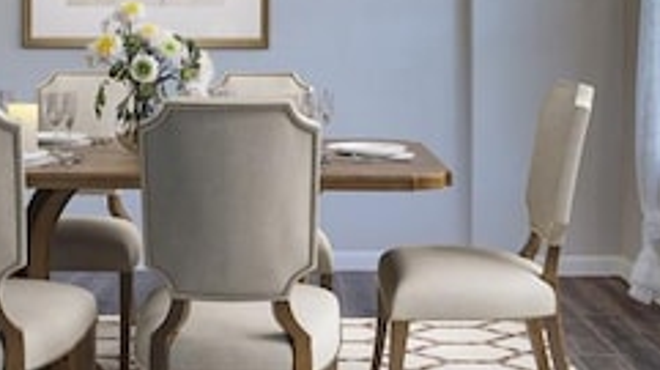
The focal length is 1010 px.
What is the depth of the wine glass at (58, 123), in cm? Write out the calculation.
Edge pixels: (55, 92), (59, 162)
True span ≈ 27.3 cm
Span in pixels = √((59 − 55)² + (162 − 92)²) = 70 px
Distance from the camera = focal length × true span ÷ span in pixels = 1010 × 27.3 ÷ 70 = 393.9 cm
